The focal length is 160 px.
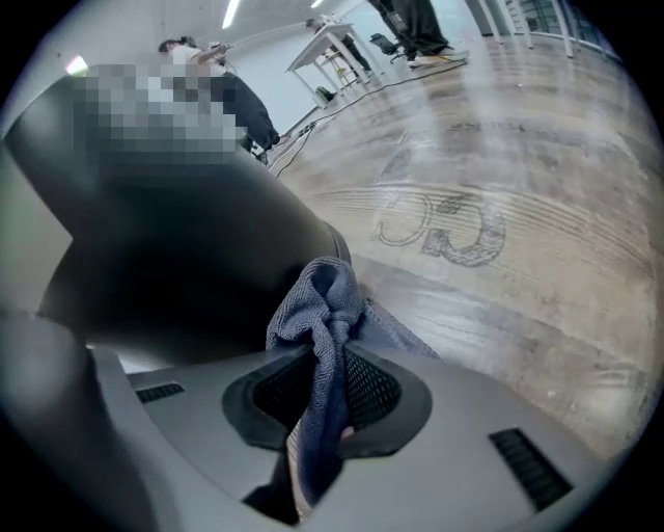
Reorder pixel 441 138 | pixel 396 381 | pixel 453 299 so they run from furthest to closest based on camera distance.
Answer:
pixel 441 138, pixel 453 299, pixel 396 381

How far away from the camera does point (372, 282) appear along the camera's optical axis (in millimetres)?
127

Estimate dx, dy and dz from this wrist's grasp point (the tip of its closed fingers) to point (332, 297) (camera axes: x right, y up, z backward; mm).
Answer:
(9, 30, -1)

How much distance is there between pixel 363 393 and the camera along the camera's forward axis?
7.5 cm

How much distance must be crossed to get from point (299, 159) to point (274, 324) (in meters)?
0.634

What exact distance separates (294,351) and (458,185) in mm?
187

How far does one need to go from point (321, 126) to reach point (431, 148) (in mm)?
757

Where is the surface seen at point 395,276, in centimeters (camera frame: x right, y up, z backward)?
(5.1, -0.9, -11.6)

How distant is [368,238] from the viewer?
0.490ft

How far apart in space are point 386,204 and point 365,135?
253 mm

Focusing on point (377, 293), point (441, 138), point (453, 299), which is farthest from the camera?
point (441, 138)

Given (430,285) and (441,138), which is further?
(441,138)

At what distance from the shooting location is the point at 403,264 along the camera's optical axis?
0.117 metres

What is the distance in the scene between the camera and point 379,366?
68 millimetres

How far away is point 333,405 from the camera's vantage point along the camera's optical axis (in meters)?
0.089

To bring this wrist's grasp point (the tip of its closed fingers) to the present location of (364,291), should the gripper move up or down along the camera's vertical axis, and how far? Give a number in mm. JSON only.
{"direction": "up", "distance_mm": 31}

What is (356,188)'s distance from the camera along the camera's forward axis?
203mm

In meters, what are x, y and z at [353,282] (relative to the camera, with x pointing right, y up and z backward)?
(0.016, -0.012, -0.110)

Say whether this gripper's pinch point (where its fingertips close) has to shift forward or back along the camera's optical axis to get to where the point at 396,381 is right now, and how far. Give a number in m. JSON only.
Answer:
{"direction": "back", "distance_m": 0.051}

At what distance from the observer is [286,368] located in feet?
0.235

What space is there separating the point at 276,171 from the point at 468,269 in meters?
0.868

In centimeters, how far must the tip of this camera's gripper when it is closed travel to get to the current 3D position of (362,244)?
9.4

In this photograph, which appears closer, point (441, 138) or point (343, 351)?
point (343, 351)

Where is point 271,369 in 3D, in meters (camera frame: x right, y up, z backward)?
(-0.028, -0.050, -0.065)

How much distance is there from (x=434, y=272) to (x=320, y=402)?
0.120 meters

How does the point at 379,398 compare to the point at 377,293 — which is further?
the point at 377,293

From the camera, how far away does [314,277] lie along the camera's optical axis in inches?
4.22
